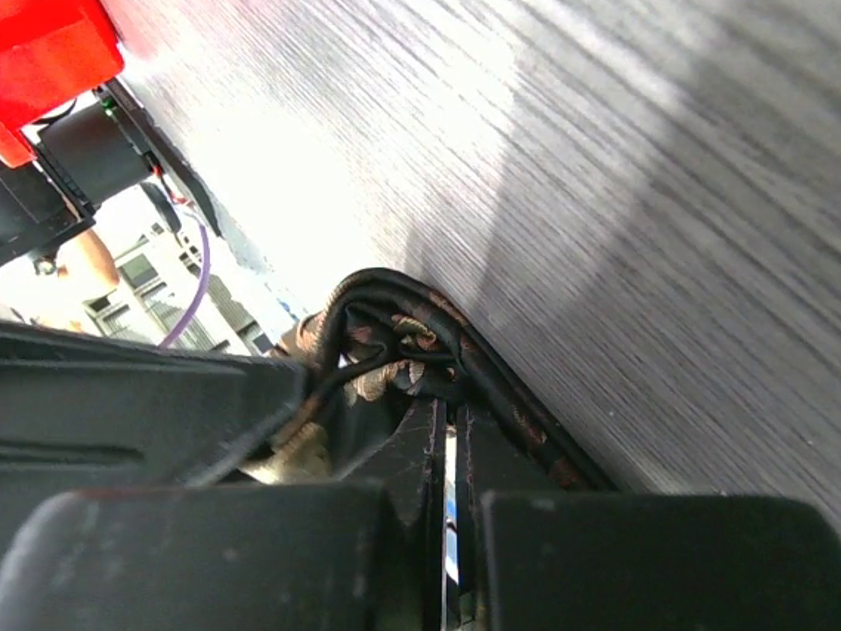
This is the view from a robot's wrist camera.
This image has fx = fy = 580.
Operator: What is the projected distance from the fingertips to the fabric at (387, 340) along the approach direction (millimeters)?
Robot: About 5 mm.
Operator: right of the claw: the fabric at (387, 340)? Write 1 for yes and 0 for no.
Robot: 0
